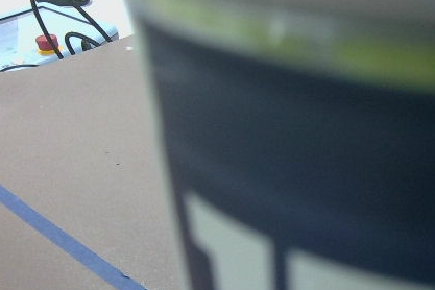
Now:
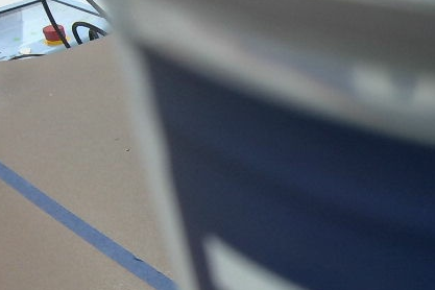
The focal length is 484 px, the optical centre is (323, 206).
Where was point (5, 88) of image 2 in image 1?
out of view
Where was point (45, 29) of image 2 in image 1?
[38, 39]
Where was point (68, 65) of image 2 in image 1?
[61, 75]
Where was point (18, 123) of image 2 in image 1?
[8, 136]
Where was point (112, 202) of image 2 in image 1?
[100, 218]
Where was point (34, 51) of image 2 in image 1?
[27, 61]
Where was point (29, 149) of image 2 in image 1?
[18, 163]
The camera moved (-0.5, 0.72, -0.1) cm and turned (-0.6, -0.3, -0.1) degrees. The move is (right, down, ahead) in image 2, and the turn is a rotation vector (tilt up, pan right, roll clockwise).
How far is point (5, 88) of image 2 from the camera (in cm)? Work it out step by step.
In image 1: out of view, so can't triangulate
Estimated depth ≈ 45.1 cm
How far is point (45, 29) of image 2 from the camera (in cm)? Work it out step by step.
In image 1: (38, 39)
Lens distortion: small
With the camera's turn undone = (38, 39) rotated by (0.6, 0.3, 0.1) degrees = (41, 33)
Shift in x = 41 - 45 = -4 px, too small to triangulate
Estimated depth ≈ 70.9 cm
